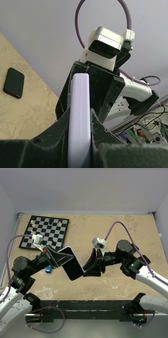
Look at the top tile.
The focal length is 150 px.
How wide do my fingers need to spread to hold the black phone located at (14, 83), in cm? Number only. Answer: 7.8
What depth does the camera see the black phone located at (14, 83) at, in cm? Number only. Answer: 61.3
